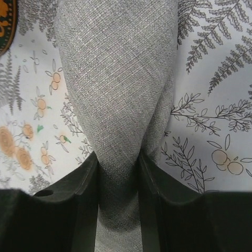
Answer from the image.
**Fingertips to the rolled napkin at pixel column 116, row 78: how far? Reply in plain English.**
My estimate: 6.3 cm.

